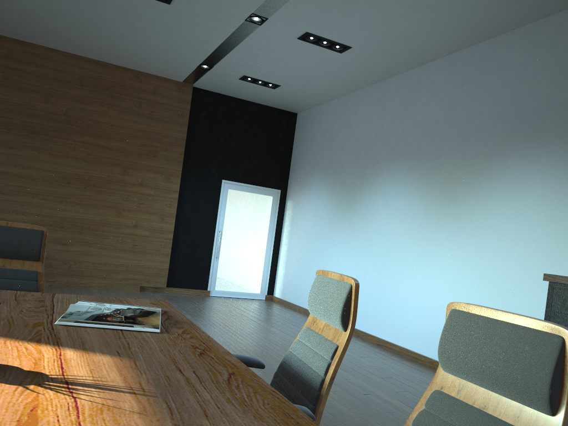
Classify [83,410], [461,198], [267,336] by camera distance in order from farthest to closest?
[267,336], [461,198], [83,410]

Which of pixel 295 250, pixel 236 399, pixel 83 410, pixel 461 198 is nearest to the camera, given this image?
pixel 83 410

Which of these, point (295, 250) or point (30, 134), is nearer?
point (30, 134)

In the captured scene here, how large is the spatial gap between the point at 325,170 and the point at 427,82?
2.55 m

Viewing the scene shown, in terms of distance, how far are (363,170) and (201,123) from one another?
10.7 feet

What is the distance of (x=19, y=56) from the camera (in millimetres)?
7510

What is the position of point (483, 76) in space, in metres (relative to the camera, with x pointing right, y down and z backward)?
(2.21, -1.76, -5.44)

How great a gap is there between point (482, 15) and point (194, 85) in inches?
206

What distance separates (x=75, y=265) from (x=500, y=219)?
638 cm

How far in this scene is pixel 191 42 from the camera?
670cm

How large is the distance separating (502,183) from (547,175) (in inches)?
19.9

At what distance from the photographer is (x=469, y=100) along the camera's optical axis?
220 inches

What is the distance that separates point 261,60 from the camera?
7005 mm

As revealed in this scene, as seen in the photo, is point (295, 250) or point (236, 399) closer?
point (236, 399)

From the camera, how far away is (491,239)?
5.06 meters

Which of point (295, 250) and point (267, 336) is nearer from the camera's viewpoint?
point (267, 336)

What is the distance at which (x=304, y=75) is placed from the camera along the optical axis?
24.3ft

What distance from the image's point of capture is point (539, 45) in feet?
15.8

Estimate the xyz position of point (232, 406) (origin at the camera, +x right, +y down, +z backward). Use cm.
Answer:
(-13, 43, -124)

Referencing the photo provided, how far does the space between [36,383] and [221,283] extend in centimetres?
802

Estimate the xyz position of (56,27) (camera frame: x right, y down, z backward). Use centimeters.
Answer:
(-314, -288, -678)

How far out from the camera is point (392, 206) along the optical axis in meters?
6.61

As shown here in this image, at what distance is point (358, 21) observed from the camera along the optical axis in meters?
5.41
